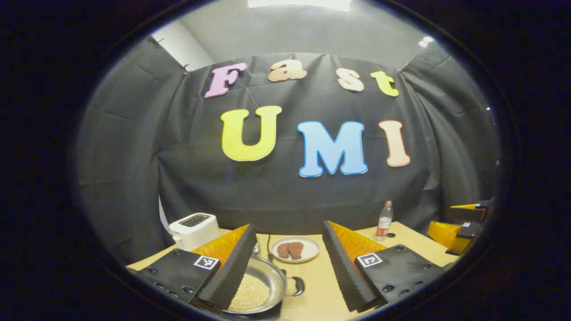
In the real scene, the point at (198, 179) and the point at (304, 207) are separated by 64 cm, point to point.
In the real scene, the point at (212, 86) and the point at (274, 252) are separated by 125 cm, point to point.
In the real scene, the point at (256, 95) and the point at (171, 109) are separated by 76 cm, point to point.
